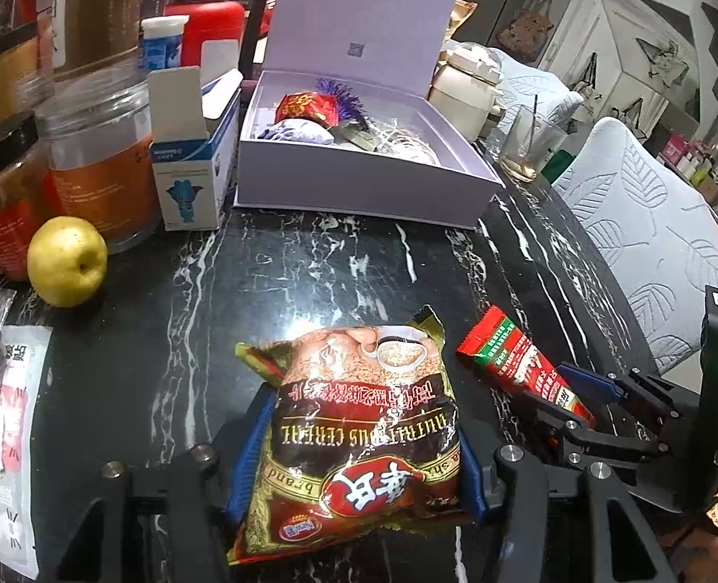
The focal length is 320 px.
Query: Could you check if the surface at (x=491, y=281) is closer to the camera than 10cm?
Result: no
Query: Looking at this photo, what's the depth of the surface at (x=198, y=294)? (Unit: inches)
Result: 6.9in
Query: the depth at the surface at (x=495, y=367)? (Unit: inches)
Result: 7.3in
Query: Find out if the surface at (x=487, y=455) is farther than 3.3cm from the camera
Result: yes
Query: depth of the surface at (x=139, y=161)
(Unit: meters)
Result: 0.148m
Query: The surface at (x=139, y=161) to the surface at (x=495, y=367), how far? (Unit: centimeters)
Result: 25.2cm
